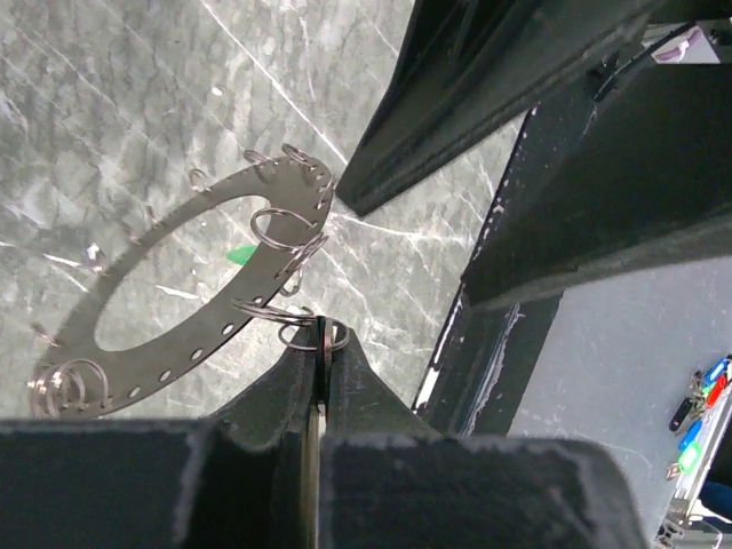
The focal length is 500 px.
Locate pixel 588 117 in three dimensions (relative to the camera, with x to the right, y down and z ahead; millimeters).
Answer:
(190, -135, 427)

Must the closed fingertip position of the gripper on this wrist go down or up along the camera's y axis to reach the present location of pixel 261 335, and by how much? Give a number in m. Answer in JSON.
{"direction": "down", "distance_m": 0.022}

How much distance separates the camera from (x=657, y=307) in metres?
0.548

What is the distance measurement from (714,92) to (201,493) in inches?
4.86

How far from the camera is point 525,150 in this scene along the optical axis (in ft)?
1.317

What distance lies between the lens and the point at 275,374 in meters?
0.101

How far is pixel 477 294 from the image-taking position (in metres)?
0.129

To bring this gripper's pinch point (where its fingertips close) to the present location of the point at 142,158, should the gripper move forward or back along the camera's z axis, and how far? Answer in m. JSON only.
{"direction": "forward", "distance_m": 0.114}

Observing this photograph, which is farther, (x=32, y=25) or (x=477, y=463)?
(x=32, y=25)

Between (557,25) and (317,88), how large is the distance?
0.252m

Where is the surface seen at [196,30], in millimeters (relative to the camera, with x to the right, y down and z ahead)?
(-92, -132, 263)

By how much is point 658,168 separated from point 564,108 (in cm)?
34.2

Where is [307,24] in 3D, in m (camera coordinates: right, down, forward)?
(-0.035, -0.149, 0.292)

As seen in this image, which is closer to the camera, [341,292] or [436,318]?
[341,292]

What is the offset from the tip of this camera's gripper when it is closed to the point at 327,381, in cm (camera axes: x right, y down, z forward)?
(0.3, 0.3, -5.0)

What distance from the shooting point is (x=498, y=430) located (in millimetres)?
454

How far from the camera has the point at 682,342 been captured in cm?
59.3

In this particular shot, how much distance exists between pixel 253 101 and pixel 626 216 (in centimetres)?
23.4

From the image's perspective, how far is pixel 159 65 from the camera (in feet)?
0.845

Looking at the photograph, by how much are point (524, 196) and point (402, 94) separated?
0.330 m

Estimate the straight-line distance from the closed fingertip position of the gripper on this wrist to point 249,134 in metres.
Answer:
0.182

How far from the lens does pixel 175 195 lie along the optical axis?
0.904ft

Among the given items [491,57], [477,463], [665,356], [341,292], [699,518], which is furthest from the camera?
[699,518]

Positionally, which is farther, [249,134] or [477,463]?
[249,134]

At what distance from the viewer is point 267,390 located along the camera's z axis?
3.63 inches

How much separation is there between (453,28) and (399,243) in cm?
26.1

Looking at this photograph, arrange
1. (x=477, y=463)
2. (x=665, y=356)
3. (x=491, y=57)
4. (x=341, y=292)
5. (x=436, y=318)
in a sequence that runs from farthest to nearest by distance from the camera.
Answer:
(x=665, y=356) → (x=436, y=318) → (x=341, y=292) → (x=491, y=57) → (x=477, y=463)
